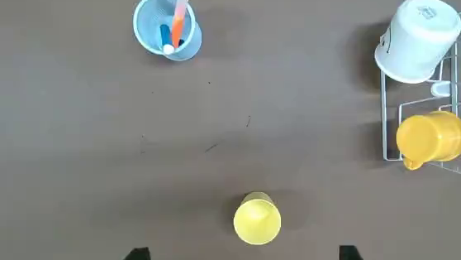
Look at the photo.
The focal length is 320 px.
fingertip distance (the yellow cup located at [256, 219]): 40 cm
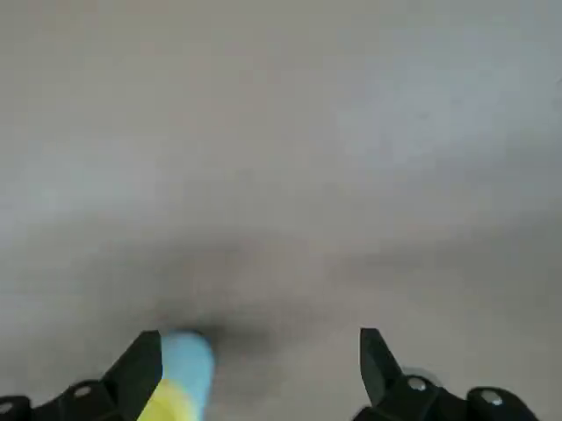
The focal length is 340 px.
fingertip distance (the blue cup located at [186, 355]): 16 cm
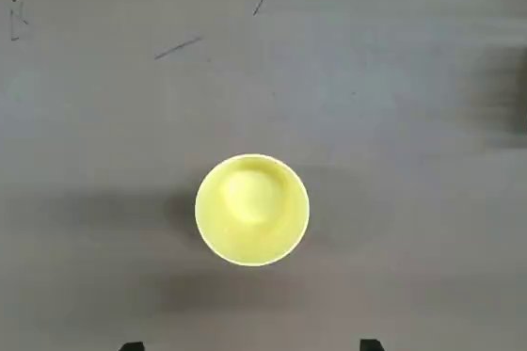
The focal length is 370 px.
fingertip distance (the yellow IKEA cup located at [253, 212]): 17 cm
